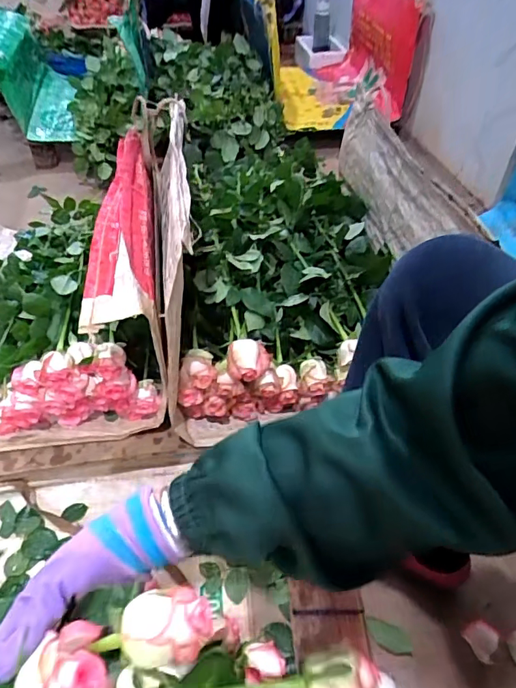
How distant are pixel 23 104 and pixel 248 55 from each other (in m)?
0.74

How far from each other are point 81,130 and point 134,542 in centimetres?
129.5

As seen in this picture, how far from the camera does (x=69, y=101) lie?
1.55 meters

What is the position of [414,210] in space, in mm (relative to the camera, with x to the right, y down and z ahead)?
(228, -196, 713)

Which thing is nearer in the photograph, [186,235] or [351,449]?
[351,449]

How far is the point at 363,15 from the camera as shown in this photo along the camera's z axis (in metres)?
1.81

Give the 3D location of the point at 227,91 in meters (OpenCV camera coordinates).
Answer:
(-0.091, -0.762, 1.471)

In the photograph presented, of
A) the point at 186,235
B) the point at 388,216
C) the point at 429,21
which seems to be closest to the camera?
the point at 186,235

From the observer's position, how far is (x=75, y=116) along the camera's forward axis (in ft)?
4.85

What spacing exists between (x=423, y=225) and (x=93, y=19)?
2.38m

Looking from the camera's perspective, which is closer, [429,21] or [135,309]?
[135,309]

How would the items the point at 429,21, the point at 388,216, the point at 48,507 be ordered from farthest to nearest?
1. the point at 429,21
2. the point at 388,216
3. the point at 48,507

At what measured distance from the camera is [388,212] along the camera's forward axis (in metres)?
0.80

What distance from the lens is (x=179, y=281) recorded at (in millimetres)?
516

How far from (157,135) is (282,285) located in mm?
723

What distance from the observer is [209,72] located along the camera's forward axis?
1.57m

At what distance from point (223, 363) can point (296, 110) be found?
129.9cm

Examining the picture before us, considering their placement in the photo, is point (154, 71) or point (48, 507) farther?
point (154, 71)

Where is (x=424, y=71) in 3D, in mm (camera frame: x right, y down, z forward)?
(521, -854, 1526)

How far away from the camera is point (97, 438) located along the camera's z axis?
2.295 feet

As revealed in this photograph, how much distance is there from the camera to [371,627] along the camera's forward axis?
618 millimetres

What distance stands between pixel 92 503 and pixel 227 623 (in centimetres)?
27.4

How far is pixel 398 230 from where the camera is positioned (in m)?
0.77
